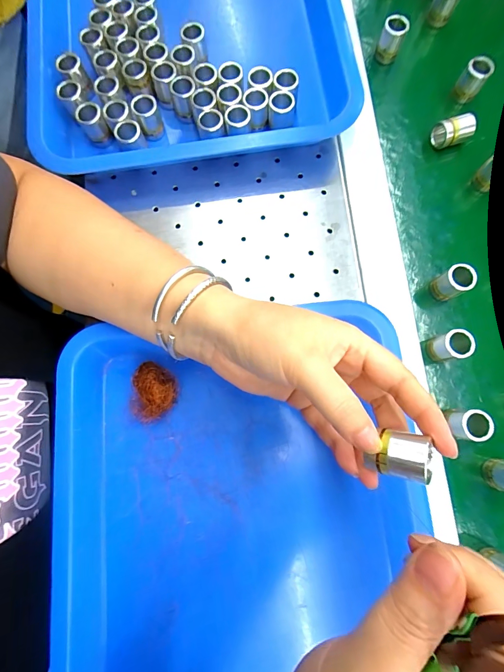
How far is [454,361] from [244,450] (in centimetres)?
19.4

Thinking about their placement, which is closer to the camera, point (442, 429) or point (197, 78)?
point (442, 429)

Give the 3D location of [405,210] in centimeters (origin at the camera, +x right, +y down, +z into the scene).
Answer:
(14.5, -11.8, 31.4)

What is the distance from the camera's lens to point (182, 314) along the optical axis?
0.655 ft

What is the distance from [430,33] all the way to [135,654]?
2.100 ft

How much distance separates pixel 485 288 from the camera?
32.9cm

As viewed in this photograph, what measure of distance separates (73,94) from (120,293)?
22.0cm

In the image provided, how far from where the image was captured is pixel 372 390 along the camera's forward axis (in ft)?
0.684

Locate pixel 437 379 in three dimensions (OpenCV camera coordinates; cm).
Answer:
(15.8, 3.7, 28.5)

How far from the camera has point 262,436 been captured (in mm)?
267

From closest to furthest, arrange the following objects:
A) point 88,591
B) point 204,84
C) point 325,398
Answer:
point 325,398 < point 88,591 < point 204,84

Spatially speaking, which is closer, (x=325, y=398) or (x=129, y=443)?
(x=325, y=398)

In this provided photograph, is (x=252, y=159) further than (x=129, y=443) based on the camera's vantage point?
Yes

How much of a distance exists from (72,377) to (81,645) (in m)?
0.190

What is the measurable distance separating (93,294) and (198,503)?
0.574 ft

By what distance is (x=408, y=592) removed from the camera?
0.112m

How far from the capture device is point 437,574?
107mm

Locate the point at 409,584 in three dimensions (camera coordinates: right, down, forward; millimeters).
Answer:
(53, 84, 113)

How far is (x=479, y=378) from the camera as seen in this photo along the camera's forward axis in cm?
28.4

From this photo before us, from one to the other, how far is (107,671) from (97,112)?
0.440m

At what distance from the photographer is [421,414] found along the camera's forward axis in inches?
6.86

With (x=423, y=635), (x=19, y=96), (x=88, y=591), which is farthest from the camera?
(x=19, y=96)

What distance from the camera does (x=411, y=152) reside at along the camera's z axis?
32.6cm
